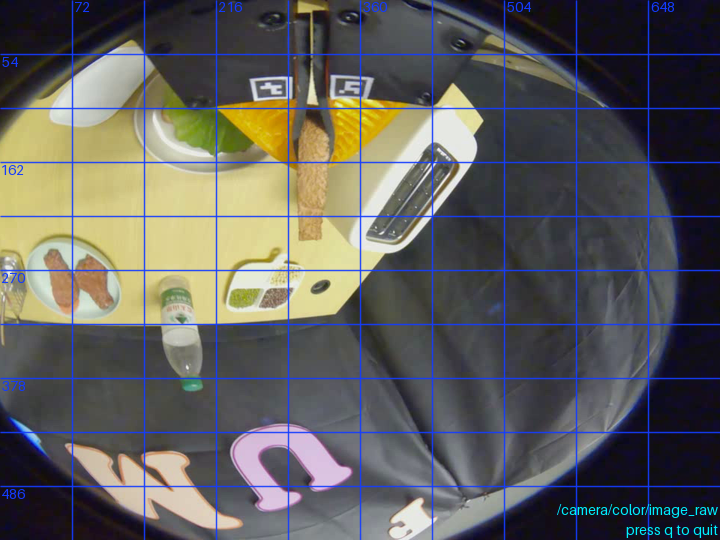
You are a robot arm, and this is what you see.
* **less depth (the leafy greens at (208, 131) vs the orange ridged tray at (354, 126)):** orange ridged tray
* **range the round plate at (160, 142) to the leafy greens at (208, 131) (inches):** 2.6
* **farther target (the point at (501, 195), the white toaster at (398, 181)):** point at (501, 195)
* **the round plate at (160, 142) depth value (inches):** 6.8
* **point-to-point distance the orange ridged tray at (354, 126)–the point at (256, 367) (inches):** 26.5
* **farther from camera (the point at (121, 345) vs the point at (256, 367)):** point at (256, 367)
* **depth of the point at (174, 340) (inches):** 10.5
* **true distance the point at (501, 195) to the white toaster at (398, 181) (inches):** 24.5
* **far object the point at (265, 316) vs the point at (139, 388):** point at (265, 316)
